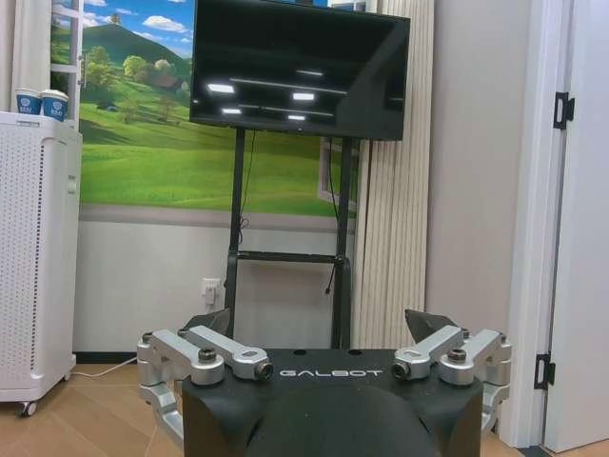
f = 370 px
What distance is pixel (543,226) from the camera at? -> 1.28 meters
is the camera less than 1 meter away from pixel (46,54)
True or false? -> false
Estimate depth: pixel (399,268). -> 1.87 meters
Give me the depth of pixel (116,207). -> 1.78 meters
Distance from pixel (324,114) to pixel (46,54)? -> 1.25 meters
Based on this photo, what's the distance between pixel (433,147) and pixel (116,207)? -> 1.60 meters
